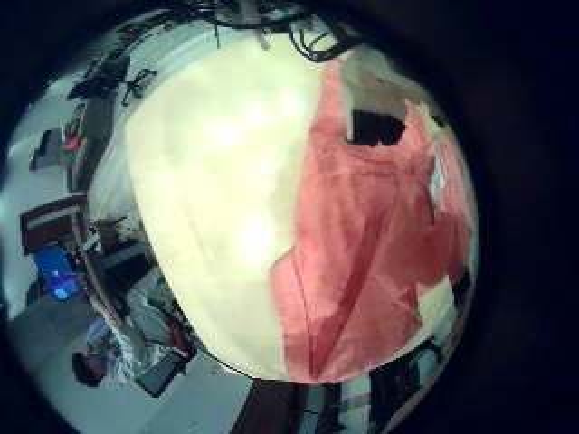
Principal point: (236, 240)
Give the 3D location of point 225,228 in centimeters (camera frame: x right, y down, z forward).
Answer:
(-1.5, -1.6, 18.0)

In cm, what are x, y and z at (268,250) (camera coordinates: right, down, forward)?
(4.0, 1.2, 16.7)

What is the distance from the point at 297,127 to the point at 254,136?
0.050m

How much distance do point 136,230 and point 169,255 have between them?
1670 millimetres

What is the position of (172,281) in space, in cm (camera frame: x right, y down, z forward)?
(-13.4, 8.5, 26.2)

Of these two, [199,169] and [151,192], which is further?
[151,192]

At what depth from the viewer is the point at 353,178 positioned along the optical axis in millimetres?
97

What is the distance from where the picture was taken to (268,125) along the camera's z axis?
12.0 centimetres

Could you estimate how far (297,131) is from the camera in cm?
11.2

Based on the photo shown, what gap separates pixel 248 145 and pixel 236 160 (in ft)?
0.074

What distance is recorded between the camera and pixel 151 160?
191 mm

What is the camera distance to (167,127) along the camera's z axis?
16.2cm

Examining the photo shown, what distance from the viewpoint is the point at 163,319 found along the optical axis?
2.766 feet

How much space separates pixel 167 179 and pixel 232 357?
1.413ft

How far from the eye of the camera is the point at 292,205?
0.463ft

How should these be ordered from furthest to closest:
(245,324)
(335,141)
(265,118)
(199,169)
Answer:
(245,324) > (199,169) > (265,118) > (335,141)

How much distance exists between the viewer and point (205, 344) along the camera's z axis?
0.312 metres

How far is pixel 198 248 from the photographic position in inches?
8.18

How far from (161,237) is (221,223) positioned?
132 millimetres

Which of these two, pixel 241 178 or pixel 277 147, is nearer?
pixel 277 147

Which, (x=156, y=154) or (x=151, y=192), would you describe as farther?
(x=151, y=192)

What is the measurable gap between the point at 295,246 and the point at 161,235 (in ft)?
0.731

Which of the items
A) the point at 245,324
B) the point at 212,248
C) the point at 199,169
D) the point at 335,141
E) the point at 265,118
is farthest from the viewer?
the point at 245,324
